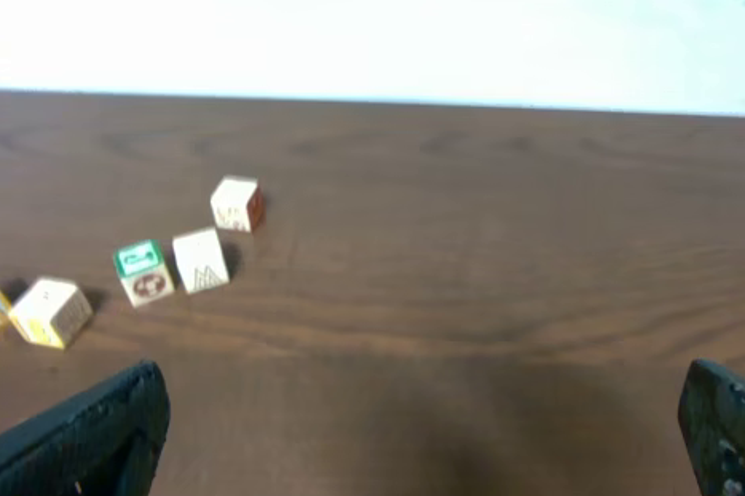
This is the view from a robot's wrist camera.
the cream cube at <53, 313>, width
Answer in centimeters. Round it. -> Best guess: 4cm.
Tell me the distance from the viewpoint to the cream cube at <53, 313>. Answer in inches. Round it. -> About 13in from the camera.
